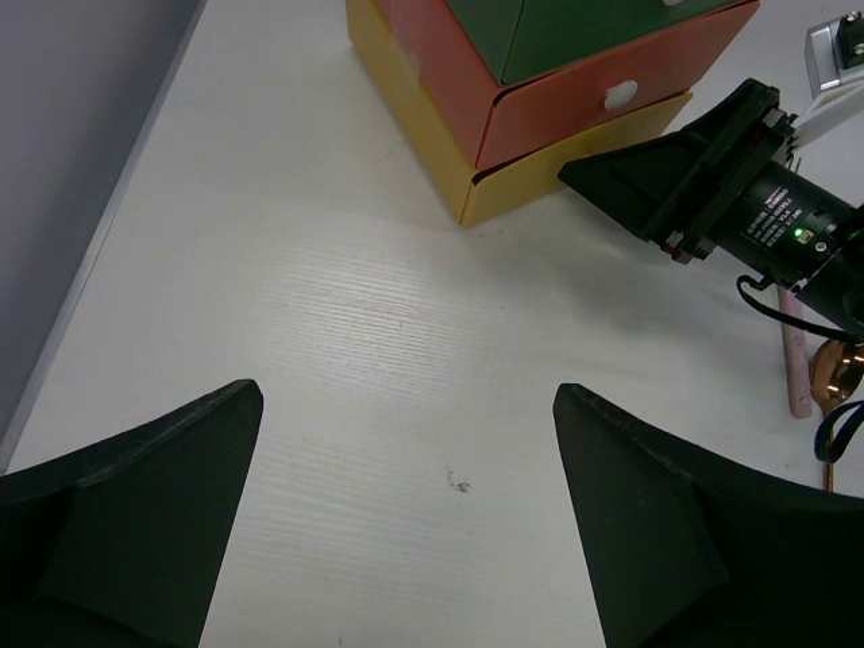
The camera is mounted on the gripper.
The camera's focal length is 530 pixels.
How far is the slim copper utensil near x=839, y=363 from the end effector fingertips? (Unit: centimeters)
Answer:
My estimate: 37 centimeters.
